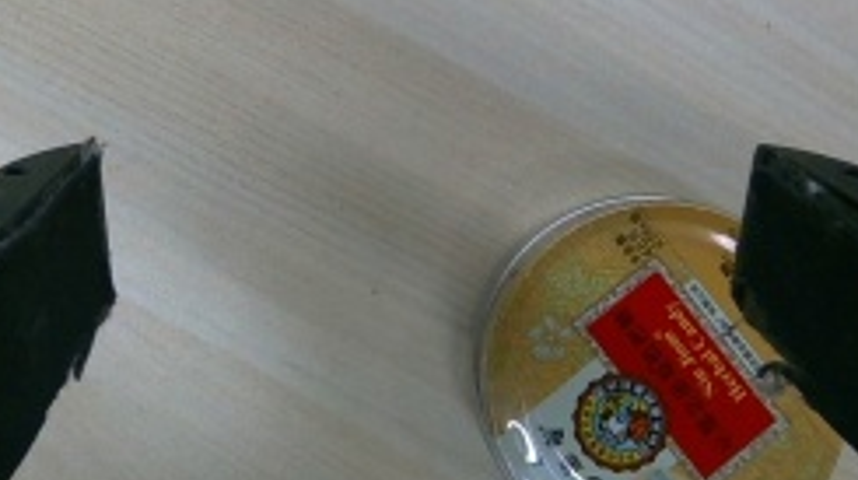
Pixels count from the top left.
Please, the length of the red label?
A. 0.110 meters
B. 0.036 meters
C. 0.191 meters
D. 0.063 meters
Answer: B
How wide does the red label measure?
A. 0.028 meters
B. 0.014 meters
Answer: B
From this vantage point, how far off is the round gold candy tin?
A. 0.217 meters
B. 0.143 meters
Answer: B
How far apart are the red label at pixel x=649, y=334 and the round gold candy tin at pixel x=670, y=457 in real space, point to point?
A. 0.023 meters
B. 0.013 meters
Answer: A
